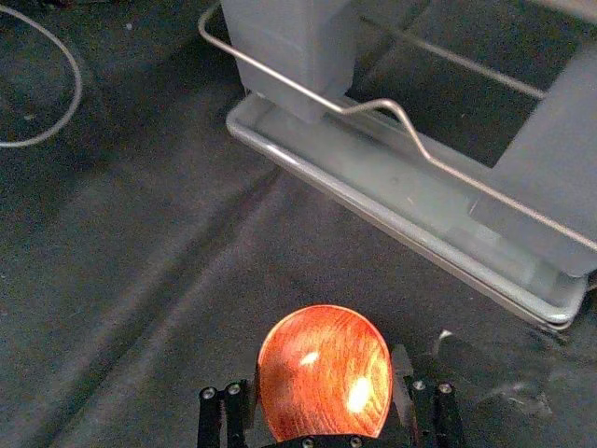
### i need the depth for the point at <463, 405>
Answer in mm.
The point at <463, 405> sits about 185 millimeters away.

### i need the depth for the point at <111, 359>
Answer in mm.
The point at <111, 359> sits about 206 millimeters away.

### i need the depth for the point at <570, 151>
Answer in mm.
The point at <570, 151> sits about 122 millimeters away.

### i need the depth for the point at <104, 435>
Answer in mm.
The point at <104, 435> sits about 189 millimeters away.

